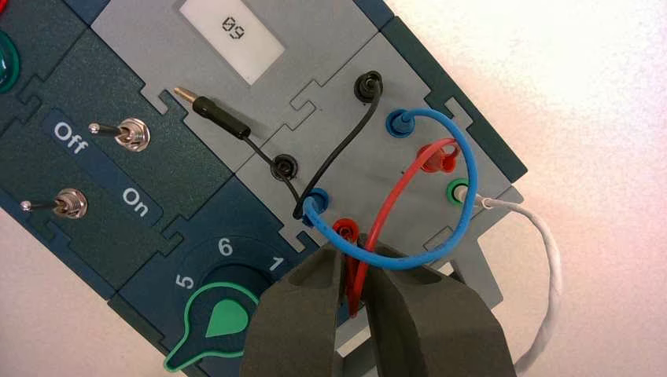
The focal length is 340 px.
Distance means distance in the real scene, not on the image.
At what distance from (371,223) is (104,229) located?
0.476 feet

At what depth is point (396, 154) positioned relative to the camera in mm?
167

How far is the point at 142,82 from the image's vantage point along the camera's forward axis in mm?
165

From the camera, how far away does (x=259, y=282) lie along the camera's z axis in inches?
6.83

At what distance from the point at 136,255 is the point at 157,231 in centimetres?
2.0

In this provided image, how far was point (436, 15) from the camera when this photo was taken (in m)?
0.233

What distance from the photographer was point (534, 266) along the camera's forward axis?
0.265 m

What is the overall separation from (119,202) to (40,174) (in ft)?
0.145

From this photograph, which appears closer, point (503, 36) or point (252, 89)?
point (252, 89)

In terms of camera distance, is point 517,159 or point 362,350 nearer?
point 517,159

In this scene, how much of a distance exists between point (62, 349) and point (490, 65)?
0.432 metres

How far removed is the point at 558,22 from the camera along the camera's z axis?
0.758 feet

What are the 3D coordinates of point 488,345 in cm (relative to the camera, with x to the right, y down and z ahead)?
(3.3, 3.4, 7.1)

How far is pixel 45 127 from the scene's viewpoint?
0.171 metres

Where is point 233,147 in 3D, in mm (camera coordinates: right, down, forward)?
(-50, -20, 170)

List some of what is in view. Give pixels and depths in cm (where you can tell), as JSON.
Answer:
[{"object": "red socket", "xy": [344, 229]}, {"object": "green knob", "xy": [216, 320], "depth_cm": 16.5}, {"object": "red wire", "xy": [386, 206]}]

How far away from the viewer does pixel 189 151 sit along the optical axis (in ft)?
0.560

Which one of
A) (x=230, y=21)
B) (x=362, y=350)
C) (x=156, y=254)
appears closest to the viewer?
(x=230, y=21)
